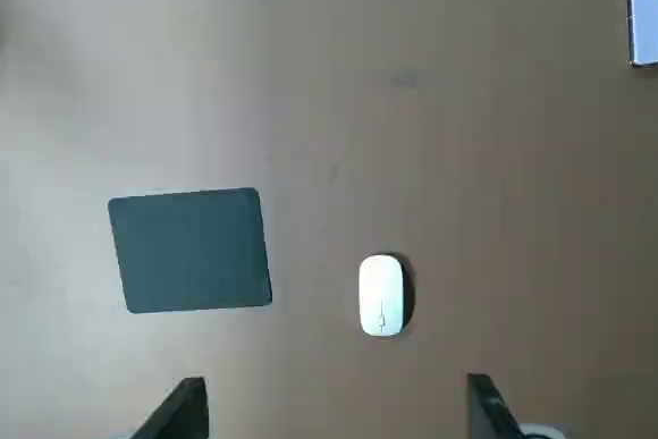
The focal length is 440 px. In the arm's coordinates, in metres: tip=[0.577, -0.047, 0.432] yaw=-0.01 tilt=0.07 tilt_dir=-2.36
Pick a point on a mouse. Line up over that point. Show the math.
Mouse: at (382, 292)
Going straight down, the gripper lands at: (374, 214)
Offset right in the picture ≈ 0.011 m
Offset up in the picture ≈ -0.102 m
Picture right, in the arm's axes = (cos(yaw), sin(yaw)) = (cos(-0.01), sin(-0.01)) = (1.000, -0.010)
Picture up, in the arm's axes = (-sin(yaw), cos(yaw)) = (0.010, 1.000)
Move = offset right · picture right + offset up · picture up = 0.011 · (1.000, -0.010) + (-0.102) · (0.010, 1.000) = (0.010, -0.102) m
New position = tip + move = (0.577, -0.047) + (0.010, -0.102) = (0.587, -0.149) m
Length of the move = √(0.010² + (-0.102)²) = 0.102 m
Lined up before moving (within 0.02 m)? 0.102 ≥ 0.02, so no
